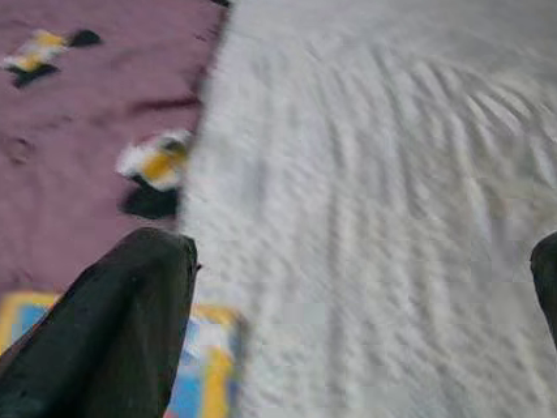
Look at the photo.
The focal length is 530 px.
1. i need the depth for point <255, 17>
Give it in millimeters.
~823mm
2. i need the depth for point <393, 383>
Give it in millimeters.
~355mm
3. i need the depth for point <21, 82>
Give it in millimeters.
~691mm
